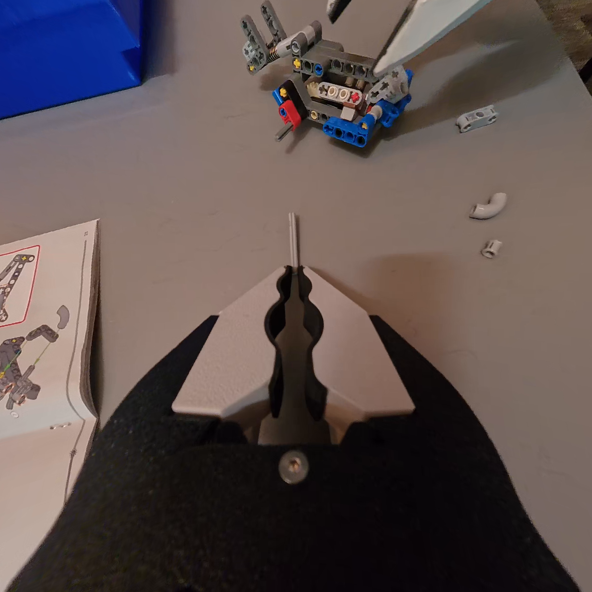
(1) Identify the one closer to the camera: the thin grey axle at (293,238) or the point at (41,208).
1. the point at (41,208) 2. the thin grey axle at (293,238)
Solution: 2
(2) Quick check: how far is the booklet at (41,320) from the thin grey axle at (293,238)?
1. 313 mm 2. 168 mm
Solution: 2
(3) nearer the camera? the point at (55,229) or the booklet at (41,320)
1. the booklet at (41,320) 2. the point at (55,229)
Solution: 1
(4) Estimate depth: the point at (132,310).
1. 342 mm 2. 109 mm 3. 160 mm 4. 234 mm
Solution: 3
(5) From the point at (3,298), how far is the point at (44,280)?
1. 17 mm 2. 10 mm 3. 48 mm 4. 29 mm
Solution: 4
